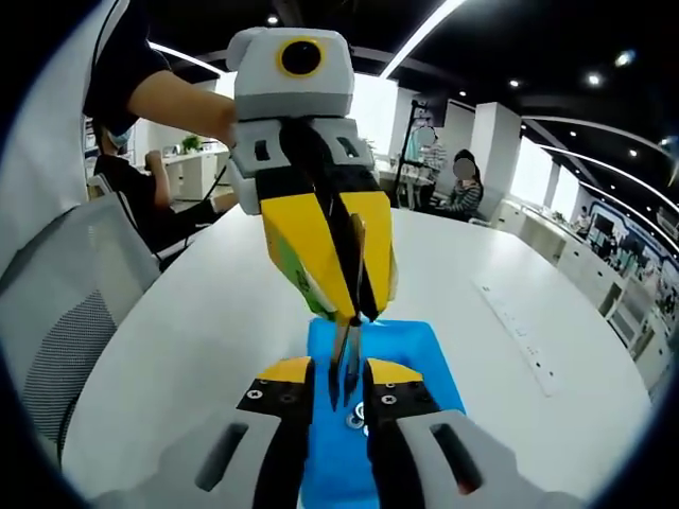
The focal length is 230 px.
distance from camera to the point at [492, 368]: 0.215 m
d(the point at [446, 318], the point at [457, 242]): 0.378 m
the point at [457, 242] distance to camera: 0.597 m
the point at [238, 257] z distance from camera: 0.362 m
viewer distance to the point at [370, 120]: 3.737 m
